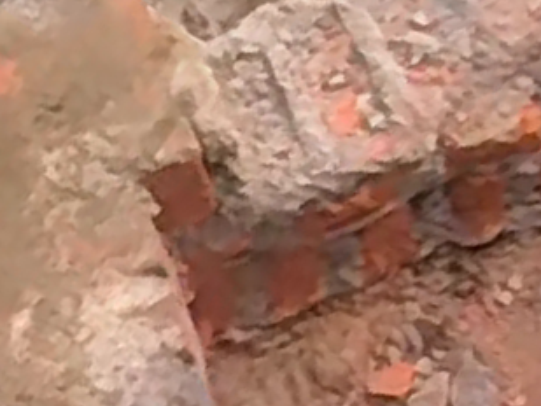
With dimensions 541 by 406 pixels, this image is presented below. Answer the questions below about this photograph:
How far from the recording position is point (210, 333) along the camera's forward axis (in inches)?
37.52

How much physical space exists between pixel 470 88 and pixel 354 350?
22.8 cm

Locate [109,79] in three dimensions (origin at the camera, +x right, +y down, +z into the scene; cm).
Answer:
(-9.8, -7.5, 78.7)

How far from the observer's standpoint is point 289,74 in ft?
2.836

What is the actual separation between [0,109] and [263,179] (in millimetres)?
169

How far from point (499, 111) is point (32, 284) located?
34.3 cm

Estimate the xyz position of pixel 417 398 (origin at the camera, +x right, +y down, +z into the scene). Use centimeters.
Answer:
(11.0, 14.6, 95.3)

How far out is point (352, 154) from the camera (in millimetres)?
837

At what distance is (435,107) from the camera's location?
853 mm

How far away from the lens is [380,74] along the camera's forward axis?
85.7 centimetres

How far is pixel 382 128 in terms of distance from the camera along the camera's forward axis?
846 millimetres

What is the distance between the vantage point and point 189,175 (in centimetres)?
77.8

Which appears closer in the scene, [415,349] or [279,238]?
[279,238]

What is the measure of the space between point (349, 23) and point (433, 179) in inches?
4.86

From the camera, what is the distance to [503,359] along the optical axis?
3.176 feet

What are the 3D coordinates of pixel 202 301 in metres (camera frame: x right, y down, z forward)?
(-0.049, 0.071, 0.923)

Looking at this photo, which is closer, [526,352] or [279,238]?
[279,238]

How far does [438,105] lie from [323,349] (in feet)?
0.734

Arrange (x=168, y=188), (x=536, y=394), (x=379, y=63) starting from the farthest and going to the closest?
(x=536, y=394) > (x=379, y=63) > (x=168, y=188)

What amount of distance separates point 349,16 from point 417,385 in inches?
11.08

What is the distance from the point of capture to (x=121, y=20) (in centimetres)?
80.0

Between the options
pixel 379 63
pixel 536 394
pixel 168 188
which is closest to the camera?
pixel 168 188

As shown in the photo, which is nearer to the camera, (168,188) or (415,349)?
(168,188)
